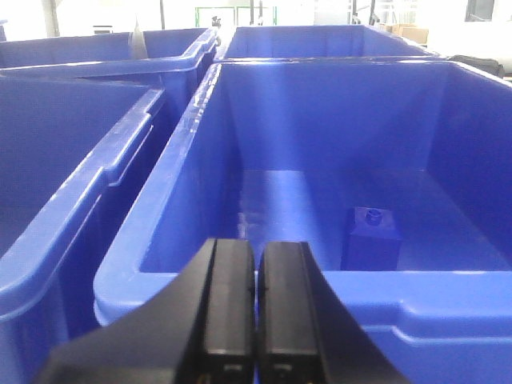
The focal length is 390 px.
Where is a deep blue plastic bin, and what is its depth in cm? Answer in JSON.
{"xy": [305, 40], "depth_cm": 96.9}
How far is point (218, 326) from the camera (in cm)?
8.0
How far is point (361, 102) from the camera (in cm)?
56.8
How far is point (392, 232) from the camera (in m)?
0.340
